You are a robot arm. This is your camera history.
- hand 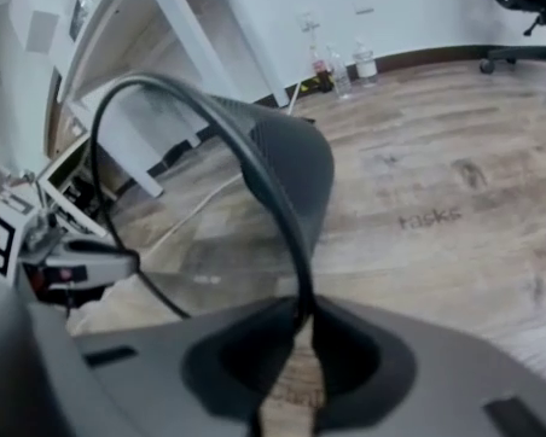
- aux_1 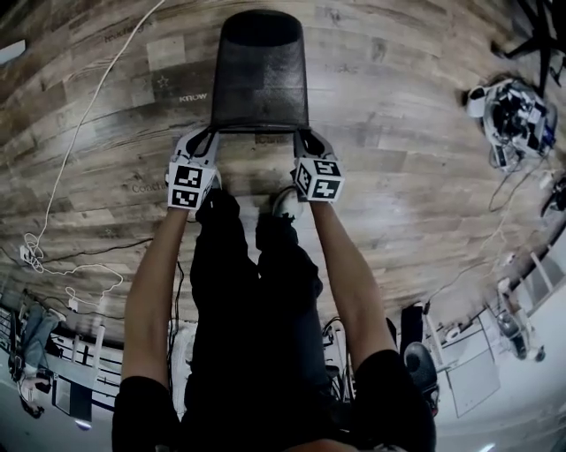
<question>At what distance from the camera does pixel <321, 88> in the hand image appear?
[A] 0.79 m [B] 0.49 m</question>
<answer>[A]</answer>
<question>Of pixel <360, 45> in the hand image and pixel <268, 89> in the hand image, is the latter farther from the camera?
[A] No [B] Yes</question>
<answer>[B]</answer>
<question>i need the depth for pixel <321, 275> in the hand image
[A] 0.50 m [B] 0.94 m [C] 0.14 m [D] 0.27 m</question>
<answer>[D]</answer>
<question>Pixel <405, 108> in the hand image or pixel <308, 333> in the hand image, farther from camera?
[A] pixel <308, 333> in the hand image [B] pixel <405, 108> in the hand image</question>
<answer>[B]</answer>
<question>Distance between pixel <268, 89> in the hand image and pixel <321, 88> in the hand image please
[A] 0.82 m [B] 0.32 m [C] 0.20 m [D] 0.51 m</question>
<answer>[B]</answer>
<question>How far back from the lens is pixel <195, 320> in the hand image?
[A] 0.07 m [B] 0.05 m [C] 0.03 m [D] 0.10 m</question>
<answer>[A]</answer>
